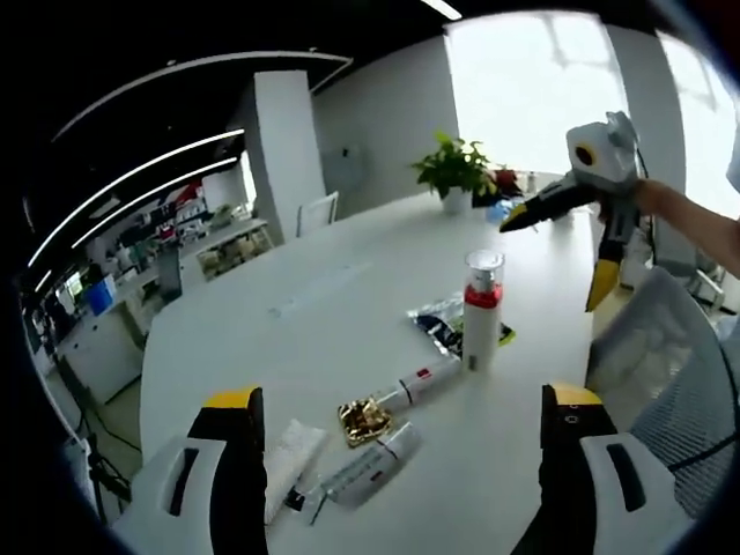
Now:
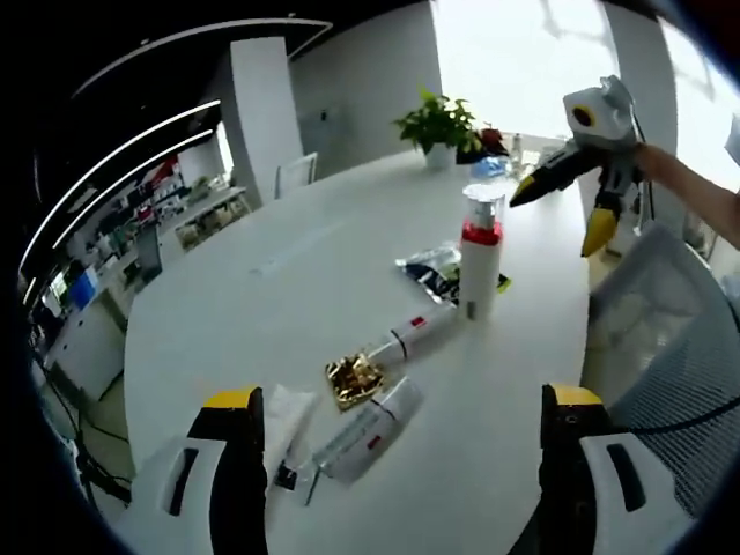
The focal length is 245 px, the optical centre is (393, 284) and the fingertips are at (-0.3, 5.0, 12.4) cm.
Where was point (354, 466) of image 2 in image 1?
[357, 495]
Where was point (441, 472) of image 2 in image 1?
[435, 506]
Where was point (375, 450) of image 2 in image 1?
[377, 483]
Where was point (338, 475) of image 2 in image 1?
[342, 501]
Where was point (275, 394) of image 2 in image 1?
[290, 428]
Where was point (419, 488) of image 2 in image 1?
[414, 518]
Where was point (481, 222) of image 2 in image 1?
[482, 287]
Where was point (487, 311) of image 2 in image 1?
[488, 364]
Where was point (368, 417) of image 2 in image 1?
[373, 455]
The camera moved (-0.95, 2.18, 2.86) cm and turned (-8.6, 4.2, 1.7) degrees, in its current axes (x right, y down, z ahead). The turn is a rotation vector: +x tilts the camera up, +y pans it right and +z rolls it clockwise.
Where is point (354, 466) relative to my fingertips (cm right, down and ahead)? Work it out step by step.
Match in image 1: (357, 495)
Lens distortion: too large to triangulate
Depth ~ 16.0 cm
Right of the camera ~ -3.3 cm
Down from the camera ~ 15.1 cm
From the fingertips = (right, down, depth) - fingertips = (-3.3, 15.1, 16.0) - (-0.3, 5.0, 12.4) = (-3.0, 10.1, 3.6) cm
Between the fingers? no
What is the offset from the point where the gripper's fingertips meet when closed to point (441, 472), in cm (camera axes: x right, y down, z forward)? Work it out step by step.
Match in image 1: (435, 506)
Lens distortion: too large to triangulate
Depth ~ 16.3 cm
Right of the camera ~ 4.1 cm
Down from the camera ~ 16.3 cm
From the fingertips = (right, down, depth) - fingertips = (4.1, 16.3, 16.3) - (-0.3, 5.0, 12.4) = (4.4, 11.3, 3.9) cm
Between the fingers? no
